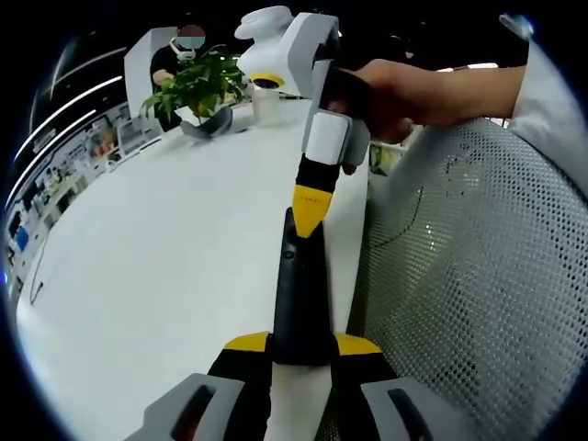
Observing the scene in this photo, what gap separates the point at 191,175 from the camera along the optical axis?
0.313m

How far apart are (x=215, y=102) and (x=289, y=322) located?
0.645m

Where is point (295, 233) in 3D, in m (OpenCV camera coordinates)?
(-0.008, -0.002, 0.171)

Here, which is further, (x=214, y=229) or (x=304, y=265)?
(x=214, y=229)

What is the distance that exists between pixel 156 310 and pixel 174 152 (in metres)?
0.511

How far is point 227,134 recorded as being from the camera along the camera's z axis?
1.652 feet

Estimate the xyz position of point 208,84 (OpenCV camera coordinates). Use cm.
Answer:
(-30.2, -47.5, 41.4)

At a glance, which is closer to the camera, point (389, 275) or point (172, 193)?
point (389, 275)

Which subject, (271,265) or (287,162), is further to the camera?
(287,162)

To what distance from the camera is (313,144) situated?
0.104 metres

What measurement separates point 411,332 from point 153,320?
0.213 metres

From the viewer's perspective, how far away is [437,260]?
11.6cm

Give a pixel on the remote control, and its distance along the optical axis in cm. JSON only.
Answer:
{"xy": [300, 289], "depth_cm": 13.6}

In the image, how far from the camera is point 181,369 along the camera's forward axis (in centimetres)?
9.9

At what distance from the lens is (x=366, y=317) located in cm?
15.5

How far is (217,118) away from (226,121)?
0.047 m

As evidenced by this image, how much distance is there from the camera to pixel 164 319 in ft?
0.419

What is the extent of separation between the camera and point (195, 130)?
0.415 meters
